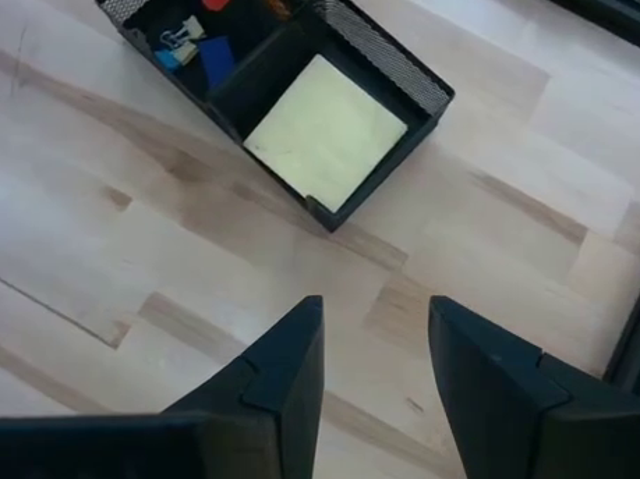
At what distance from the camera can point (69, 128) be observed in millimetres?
316

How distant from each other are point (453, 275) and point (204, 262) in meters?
0.163

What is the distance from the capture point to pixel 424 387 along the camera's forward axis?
0.937 ft

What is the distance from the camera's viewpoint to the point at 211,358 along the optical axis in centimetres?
29.1

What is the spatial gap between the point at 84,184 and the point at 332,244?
0.559ft

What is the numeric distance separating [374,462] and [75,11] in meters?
0.368

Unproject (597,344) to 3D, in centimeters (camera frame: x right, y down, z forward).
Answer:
(18.2, 6.9, 28.6)

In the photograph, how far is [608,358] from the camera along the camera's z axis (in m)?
0.285

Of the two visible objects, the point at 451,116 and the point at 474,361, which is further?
the point at 451,116

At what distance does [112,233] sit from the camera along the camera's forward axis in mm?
305

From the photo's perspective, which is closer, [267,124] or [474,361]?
[474,361]

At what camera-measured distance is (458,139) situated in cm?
30.8

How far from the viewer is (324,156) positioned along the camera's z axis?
298mm

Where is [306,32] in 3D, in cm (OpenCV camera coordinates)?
(-0.9, -13.3, 29.2)

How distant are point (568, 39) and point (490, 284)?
0.188 m

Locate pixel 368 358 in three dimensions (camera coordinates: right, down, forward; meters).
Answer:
(0.031, 0.076, 0.289)

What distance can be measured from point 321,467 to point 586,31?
351 millimetres

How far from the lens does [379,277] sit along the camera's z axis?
296 mm

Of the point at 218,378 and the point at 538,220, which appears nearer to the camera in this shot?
the point at 218,378

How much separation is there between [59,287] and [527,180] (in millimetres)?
318

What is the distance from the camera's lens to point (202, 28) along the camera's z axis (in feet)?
1.035
